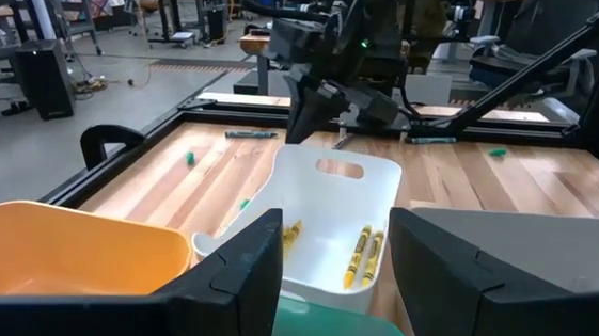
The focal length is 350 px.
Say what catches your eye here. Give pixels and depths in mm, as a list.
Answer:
- white bin (332, 211): 417 mm
- wooden table (498, 179): 492 mm
- orange bin (61, 251): 312 mm

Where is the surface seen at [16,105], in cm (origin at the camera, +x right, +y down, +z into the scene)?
(-253.3, -56.5, 312.0)

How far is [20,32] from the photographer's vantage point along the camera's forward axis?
3.418m

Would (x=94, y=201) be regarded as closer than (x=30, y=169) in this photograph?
Yes

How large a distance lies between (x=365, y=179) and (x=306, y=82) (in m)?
0.129

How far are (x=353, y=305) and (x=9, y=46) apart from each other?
390.9 centimetres

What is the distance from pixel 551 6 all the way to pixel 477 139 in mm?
2434

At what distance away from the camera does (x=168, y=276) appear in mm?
288

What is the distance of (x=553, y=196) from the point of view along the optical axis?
1.486ft

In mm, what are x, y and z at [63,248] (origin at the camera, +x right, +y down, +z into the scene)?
(-209, 71, 309)

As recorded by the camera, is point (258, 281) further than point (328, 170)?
No

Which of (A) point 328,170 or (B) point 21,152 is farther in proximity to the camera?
(B) point 21,152

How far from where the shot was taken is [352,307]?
0.754 feet

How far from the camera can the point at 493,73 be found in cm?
231.4

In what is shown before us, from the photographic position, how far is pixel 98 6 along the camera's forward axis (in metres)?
5.063

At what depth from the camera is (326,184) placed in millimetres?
414

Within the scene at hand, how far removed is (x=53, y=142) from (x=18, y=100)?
1082 mm

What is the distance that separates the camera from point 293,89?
0.387 m
